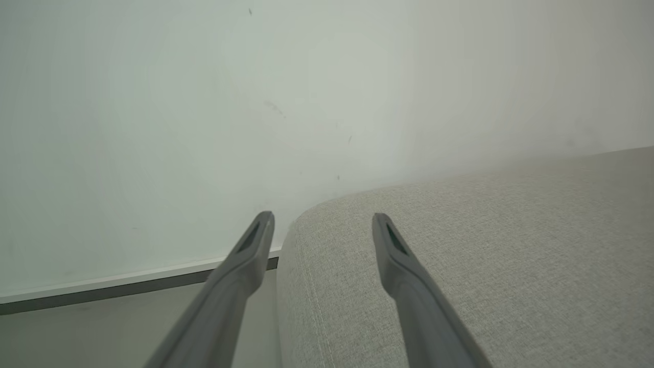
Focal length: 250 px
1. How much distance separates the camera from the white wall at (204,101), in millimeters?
Approx. 470 millimeters
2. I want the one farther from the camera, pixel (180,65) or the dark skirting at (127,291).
The dark skirting at (127,291)
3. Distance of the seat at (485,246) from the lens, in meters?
Approx. 0.235 meters
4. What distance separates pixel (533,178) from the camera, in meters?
Approx. 0.338 meters
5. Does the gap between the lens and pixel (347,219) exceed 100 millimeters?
Yes
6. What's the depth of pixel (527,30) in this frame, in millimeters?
Approx. 535 millimeters
